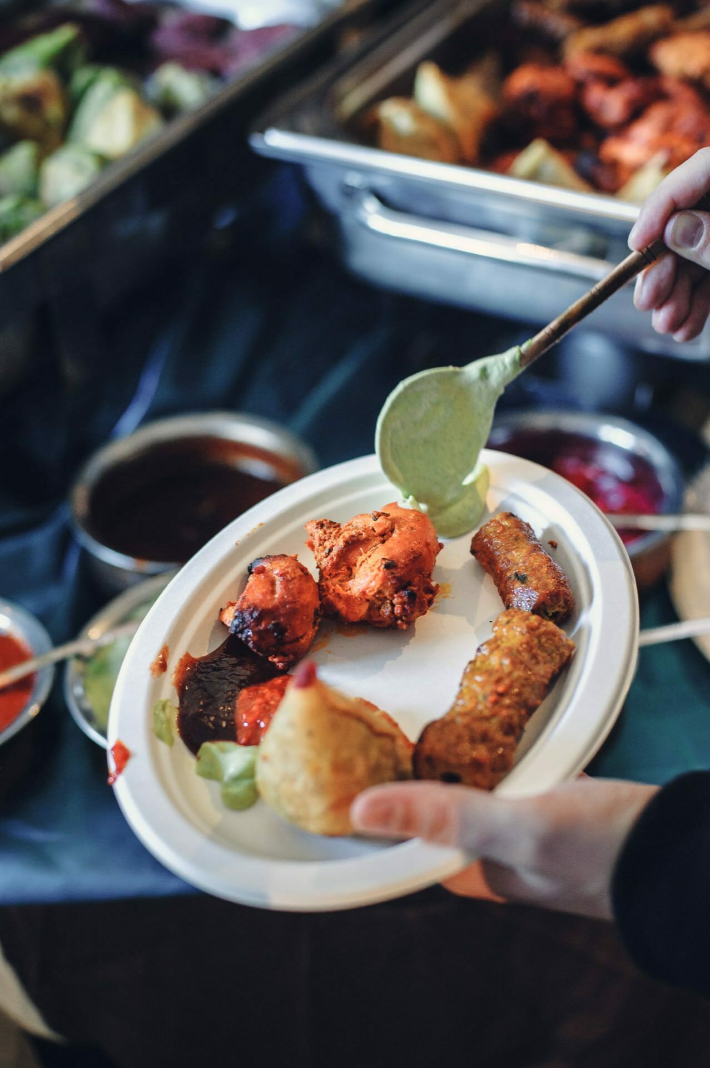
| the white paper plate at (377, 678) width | 0.176 metres |
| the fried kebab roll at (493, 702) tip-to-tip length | 0.080 metres |
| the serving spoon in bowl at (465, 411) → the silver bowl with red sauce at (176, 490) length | 0.280 metres |
